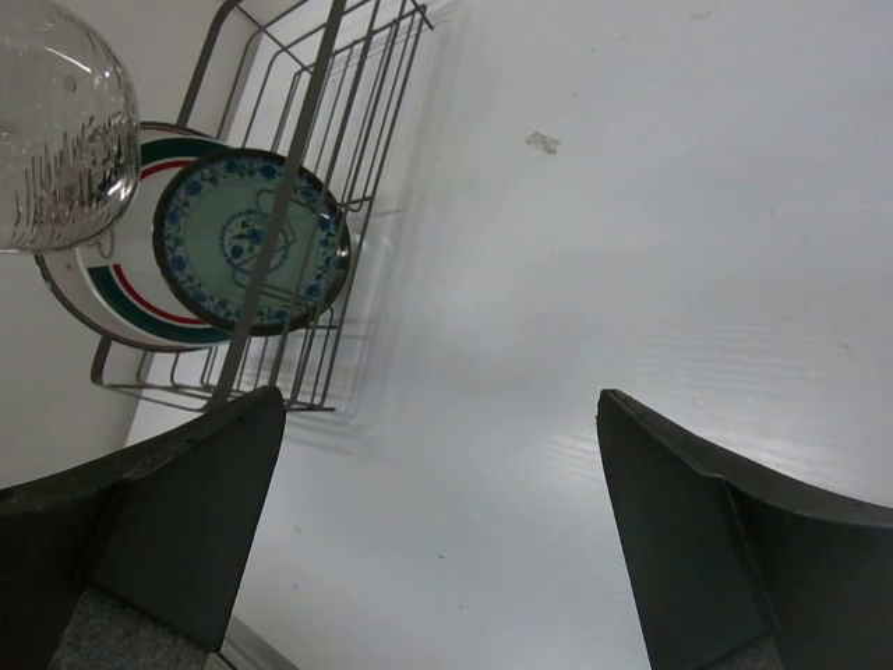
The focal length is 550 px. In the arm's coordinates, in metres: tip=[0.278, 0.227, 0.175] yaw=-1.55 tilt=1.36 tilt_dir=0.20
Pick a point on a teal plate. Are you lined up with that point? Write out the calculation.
Teal plate: at (212, 215)
Where the gripper would land if lowered vertically: (665, 475)
Gap right in the image ≈ -0.274 m
Gap up in the image ≈ 0.210 m
Image right, in the arm's axes = (cos(yaw), sin(yaw)) = (cos(-1.55), sin(-1.55)) = (0.021, -1.000)
Image up, in the arm's axes = (-sin(yaw), cos(yaw)) = (1.000, 0.021)
Move = gap right · image right + gap up · image up = -0.274 · (0.021, -1.000) + 0.210 · (1.000, 0.021) = (0.204, 0.278) m
Goal = tip + move = (0.278, 0.227) + (0.204, 0.278) = (0.482, 0.505) m
Length of the move = √(0.204² + 0.278²) = 0.345 m
Lined up (within 0.02 m)? 0.345 ≥ 0.02, so no
